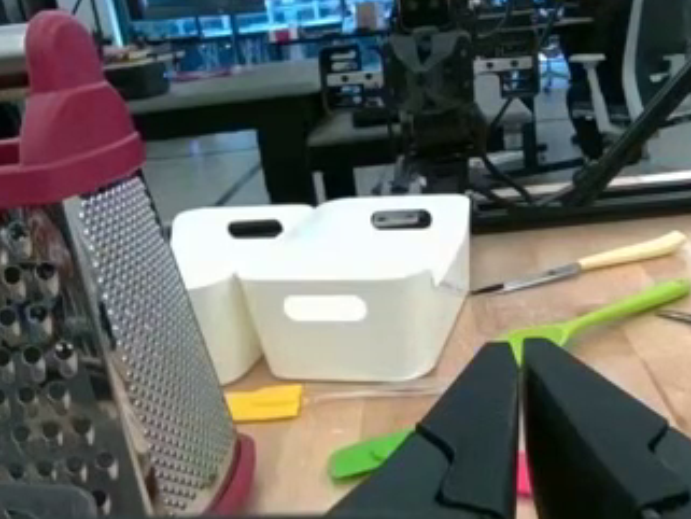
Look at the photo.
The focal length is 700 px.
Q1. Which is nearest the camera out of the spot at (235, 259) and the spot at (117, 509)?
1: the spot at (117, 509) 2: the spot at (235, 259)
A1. 1

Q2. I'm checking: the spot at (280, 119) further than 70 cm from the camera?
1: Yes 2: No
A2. 1

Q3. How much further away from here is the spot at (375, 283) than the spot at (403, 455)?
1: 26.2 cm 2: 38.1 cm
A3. 2

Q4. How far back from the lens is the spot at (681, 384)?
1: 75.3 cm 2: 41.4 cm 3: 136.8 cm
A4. 2

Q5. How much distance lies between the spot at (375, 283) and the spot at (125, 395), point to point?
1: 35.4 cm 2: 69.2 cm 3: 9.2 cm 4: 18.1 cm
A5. 4

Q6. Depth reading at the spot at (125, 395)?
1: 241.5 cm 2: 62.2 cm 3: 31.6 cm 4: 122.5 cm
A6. 3

